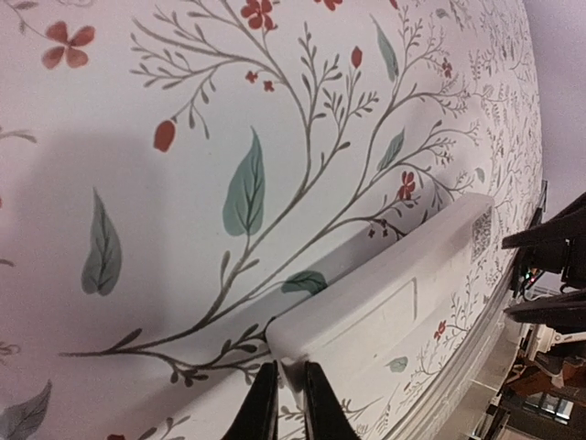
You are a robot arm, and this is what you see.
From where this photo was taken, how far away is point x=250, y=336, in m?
0.101

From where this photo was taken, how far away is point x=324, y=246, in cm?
11.6

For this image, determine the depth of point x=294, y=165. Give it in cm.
10.2

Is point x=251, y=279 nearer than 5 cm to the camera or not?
no

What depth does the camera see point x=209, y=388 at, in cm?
9.4

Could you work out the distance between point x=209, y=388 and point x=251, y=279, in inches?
1.7

